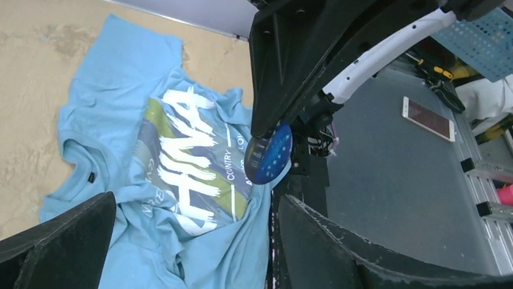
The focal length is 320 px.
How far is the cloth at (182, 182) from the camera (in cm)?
53.8
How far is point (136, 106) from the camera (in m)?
0.596
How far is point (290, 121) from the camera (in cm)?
21.0
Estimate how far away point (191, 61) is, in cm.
69.8
